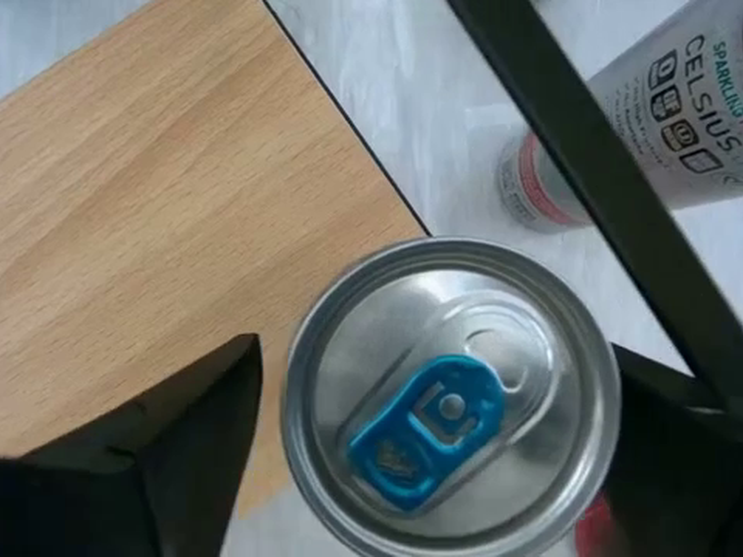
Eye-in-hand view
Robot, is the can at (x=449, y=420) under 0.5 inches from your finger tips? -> No
